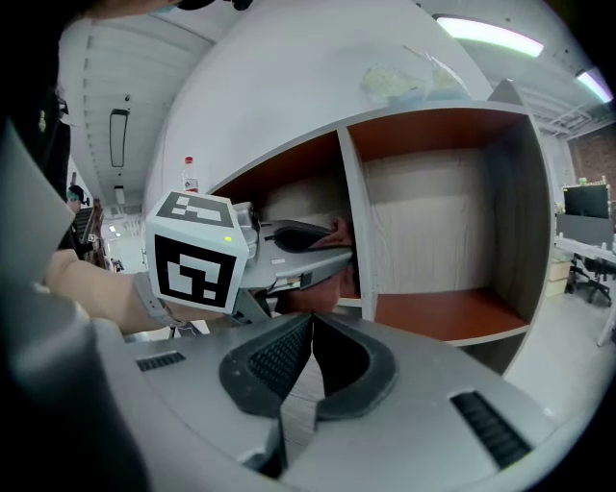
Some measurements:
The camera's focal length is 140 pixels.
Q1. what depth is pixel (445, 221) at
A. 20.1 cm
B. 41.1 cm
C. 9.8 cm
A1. A

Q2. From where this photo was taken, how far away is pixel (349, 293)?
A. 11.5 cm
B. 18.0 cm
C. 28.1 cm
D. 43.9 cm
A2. B

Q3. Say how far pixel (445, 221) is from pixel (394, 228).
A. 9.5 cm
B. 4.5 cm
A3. A

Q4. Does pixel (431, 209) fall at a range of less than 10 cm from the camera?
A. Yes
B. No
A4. B

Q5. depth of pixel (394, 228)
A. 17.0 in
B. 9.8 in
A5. B

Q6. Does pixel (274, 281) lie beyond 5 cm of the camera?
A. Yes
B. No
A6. A

